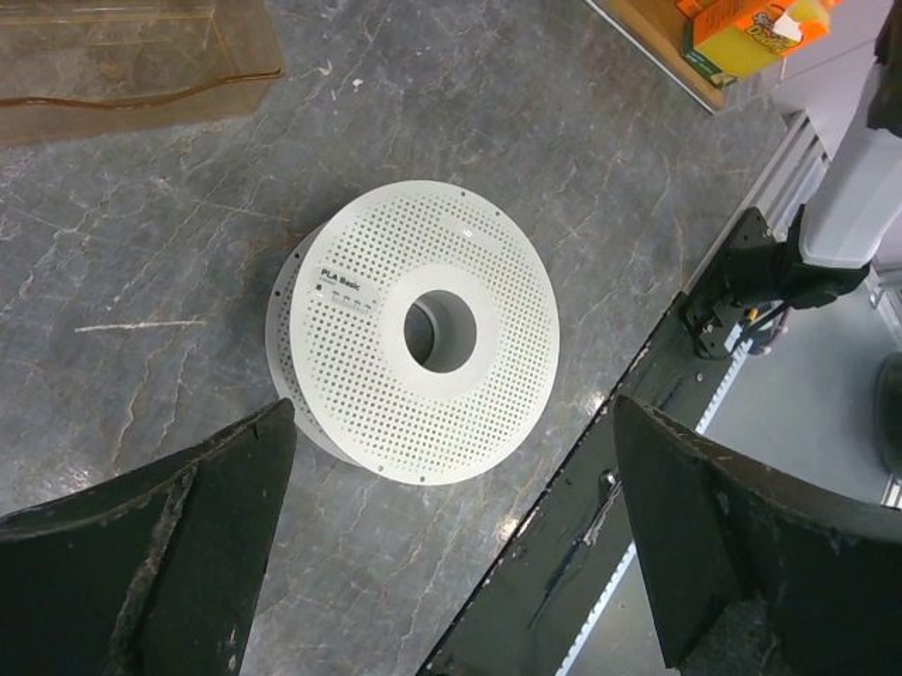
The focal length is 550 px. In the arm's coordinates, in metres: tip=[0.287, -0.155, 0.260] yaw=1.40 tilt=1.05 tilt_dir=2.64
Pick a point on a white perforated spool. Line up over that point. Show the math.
White perforated spool: at (439, 331)
Spot straight below the gripper: (271, 400)
Error right in the picture ≈ 0.119 m
Error up in the picture ≈ 0.051 m
Picture right, in the arm's axes = (cos(yaw), sin(yaw)) = (cos(1.40), sin(1.40)) = (0.170, 0.985)
Picture up, in the arm's axes = (-sin(yaw), cos(yaw)) = (-0.985, 0.170)
Move = error right * picture right + error up * picture up = 0.119 * (0.170, 0.985) + 0.051 * (-0.985, 0.170) = (-0.030, 0.126) m
Goal = tip + move = (0.287, -0.155) + (-0.030, 0.126) = (0.257, -0.029) m
Distance to move = sqrt((-0.030)^2 + 0.126^2) = 0.130 m
Lined up to begin with (within 0.02 m)? 0.130 >= 0.02, so no
